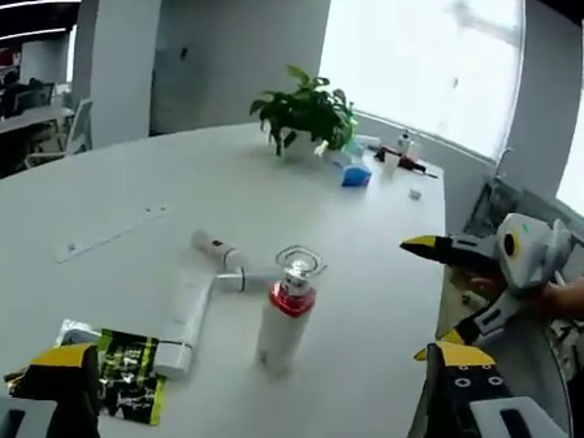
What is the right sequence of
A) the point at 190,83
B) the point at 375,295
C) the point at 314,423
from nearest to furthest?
the point at 314,423 < the point at 375,295 < the point at 190,83

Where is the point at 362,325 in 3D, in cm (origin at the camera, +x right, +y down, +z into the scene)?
(11.1, 16.2, 39.1)

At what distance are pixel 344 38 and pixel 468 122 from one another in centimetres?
131.9

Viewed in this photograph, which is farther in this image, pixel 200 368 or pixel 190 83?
pixel 190 83

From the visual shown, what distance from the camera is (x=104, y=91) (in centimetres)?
207.9

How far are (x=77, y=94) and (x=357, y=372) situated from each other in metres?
3.334

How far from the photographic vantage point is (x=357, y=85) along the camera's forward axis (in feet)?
7.290

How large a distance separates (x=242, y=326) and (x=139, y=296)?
0.159 m

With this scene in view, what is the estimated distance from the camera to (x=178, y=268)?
0.419 m

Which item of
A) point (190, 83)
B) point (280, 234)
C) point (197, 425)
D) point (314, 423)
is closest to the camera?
point (197, 425)

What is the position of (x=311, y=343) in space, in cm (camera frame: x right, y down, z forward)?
(2.9, 16.9, 34.7)

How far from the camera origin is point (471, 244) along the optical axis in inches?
11.27

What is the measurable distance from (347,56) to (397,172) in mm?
1529

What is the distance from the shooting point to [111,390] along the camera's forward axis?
210mm

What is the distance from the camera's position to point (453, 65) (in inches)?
68.56

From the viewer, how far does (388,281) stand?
499 mm

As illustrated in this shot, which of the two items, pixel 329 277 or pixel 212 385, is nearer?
pixel 212 385

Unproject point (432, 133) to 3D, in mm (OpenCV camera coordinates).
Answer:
(1212, -725, 2050)

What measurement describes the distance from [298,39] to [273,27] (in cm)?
32.2

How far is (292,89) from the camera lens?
246.0 centimetres

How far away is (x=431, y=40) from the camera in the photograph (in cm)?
174.9

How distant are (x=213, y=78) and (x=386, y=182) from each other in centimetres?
261.6

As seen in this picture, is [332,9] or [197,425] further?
[332,9]
